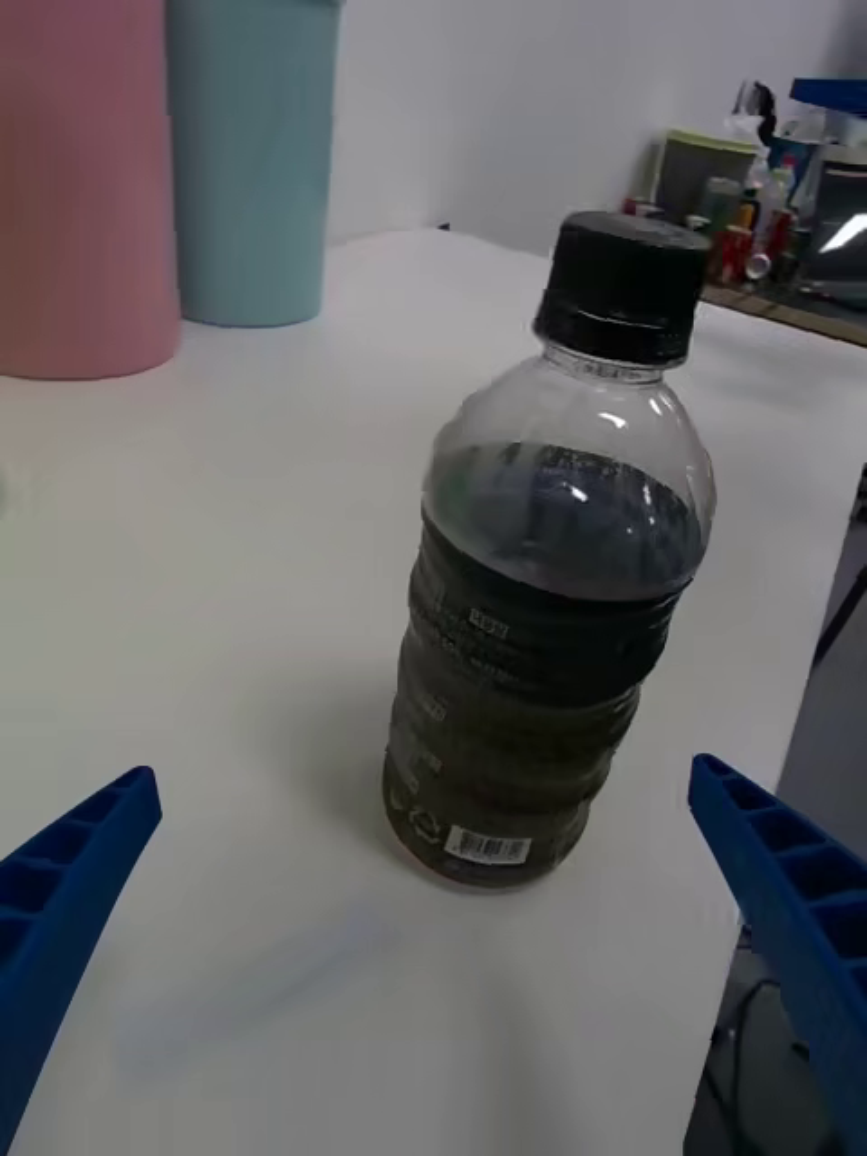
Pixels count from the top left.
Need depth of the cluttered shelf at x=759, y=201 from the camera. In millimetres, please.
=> 1611
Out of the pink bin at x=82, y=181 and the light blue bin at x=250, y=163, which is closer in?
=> pink bin
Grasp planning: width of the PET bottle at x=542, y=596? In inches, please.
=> 2.5
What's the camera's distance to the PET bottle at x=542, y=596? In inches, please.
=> 5.9
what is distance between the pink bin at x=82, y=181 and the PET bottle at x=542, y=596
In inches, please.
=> 16.0
